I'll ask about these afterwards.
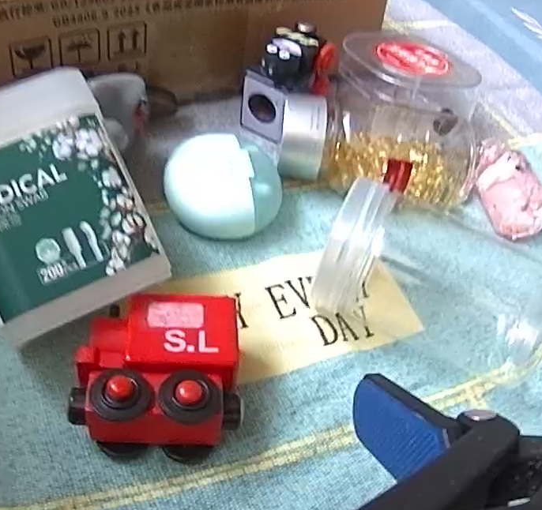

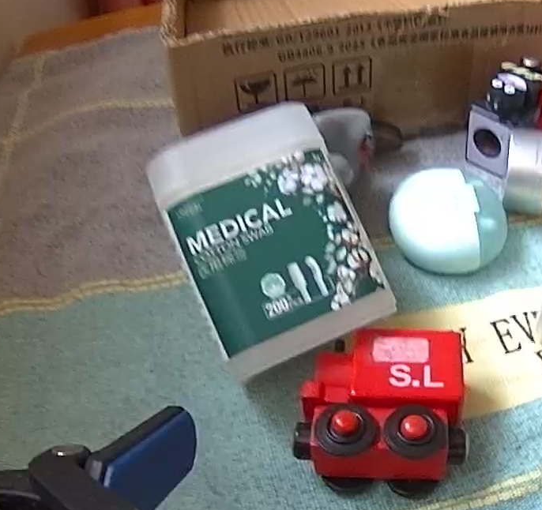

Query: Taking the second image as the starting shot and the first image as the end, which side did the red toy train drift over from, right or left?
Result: right
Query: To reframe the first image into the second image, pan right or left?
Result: left
